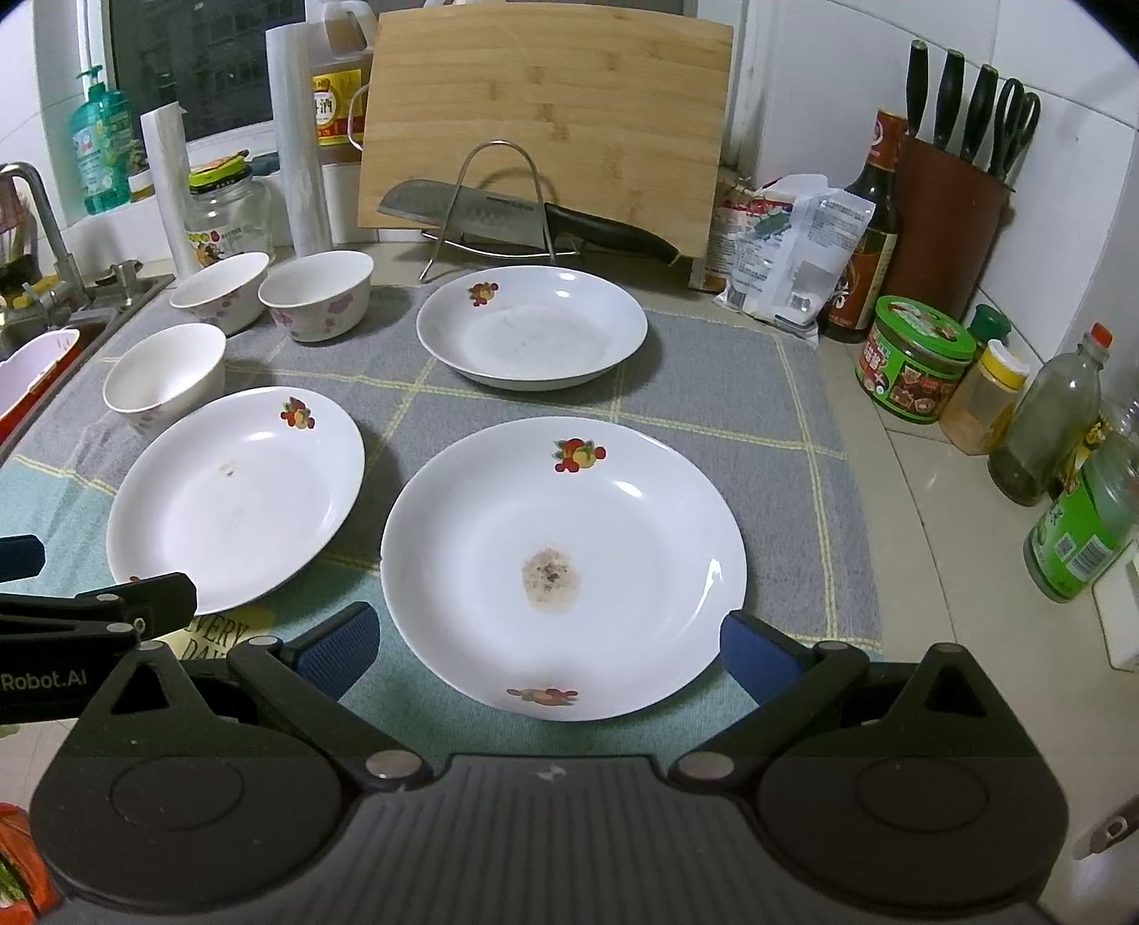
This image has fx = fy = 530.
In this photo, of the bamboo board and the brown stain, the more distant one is the bamboo board.
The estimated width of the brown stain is 29 mm.
